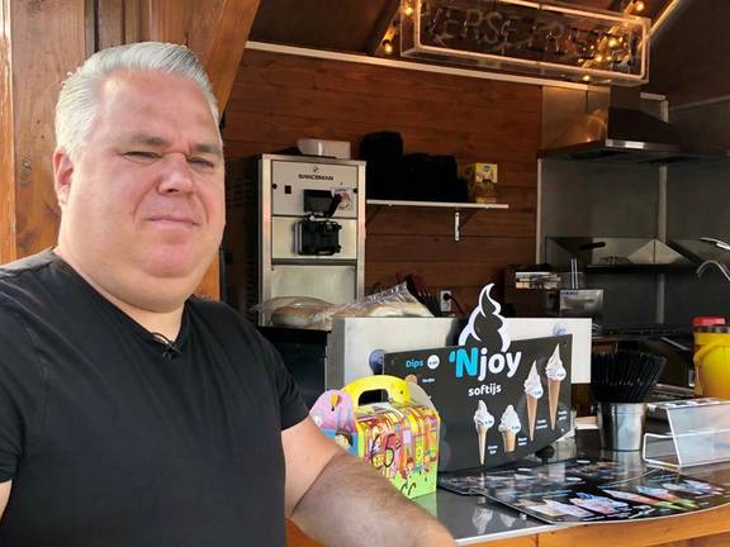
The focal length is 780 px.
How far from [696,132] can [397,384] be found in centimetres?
515

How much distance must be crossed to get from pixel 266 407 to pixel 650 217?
18.0 ft

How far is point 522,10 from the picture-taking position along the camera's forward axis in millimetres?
3858

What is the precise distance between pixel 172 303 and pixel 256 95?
3.65 m

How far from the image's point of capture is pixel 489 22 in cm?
378

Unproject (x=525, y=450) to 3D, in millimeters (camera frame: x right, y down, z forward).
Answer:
(357, 395, 1756)

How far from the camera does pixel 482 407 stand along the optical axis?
1674mm

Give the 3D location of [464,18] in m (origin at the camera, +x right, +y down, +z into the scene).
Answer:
(0.47, -1.20, 3.69)

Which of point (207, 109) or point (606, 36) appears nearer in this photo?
point (207, 109)

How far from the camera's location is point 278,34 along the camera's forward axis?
463cm

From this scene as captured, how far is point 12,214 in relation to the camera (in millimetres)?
1540

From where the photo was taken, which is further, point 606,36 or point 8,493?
point 606,36

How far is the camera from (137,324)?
105 centimetres

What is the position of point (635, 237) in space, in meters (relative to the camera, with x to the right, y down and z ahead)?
(2.07, -0.28, 6.05)

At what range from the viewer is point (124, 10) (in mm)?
1666

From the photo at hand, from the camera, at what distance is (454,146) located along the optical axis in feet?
17.2

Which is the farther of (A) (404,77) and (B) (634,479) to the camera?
(A) (404,77)

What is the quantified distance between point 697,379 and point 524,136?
3.68 metres

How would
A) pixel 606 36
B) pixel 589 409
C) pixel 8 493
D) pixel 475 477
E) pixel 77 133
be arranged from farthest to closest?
pixel 606 36 > pixel 589 409 > pixel 475 477 > pixel 77 133 > pixel 8 493

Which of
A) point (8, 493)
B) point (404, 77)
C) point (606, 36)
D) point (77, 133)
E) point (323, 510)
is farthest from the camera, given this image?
point (404, 77)

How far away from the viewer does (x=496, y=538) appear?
1307 millimetres

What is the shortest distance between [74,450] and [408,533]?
57cm

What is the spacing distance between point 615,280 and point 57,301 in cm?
522
